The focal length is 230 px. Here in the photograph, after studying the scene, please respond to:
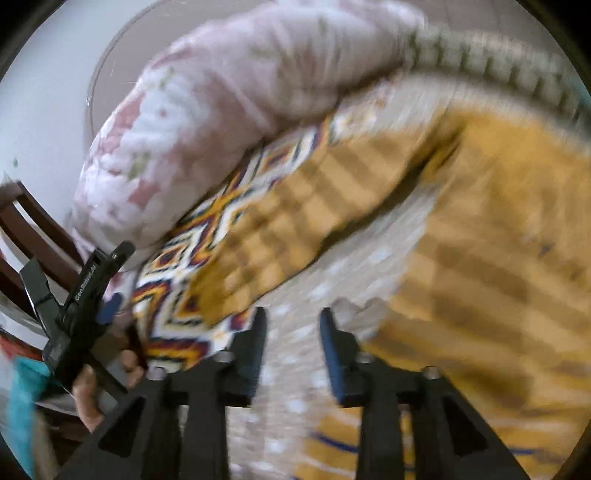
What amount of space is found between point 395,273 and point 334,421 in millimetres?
131

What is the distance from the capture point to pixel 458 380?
0.315 ft

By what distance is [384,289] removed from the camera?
0.569 ft

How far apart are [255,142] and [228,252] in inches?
9.41

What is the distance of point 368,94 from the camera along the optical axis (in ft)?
1.170

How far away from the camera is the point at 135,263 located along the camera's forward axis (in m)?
0.346

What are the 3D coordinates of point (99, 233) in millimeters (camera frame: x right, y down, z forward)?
(-342, -30, 290)

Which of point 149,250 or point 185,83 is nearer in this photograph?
point 185,83

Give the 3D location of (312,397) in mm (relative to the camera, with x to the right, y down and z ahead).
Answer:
(16, 116, 150)

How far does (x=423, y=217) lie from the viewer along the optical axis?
0.188m

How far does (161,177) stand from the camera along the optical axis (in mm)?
300

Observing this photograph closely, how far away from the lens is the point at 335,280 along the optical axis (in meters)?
0.196

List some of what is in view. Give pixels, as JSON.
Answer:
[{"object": "yellow striped sweater", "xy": [498, 229]}]

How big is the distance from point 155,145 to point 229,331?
0.295 meters

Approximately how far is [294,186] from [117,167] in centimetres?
30.0

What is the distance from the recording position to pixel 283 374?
0.169 m

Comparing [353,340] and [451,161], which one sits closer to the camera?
[353,340]

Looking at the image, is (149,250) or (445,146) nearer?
(445,146)
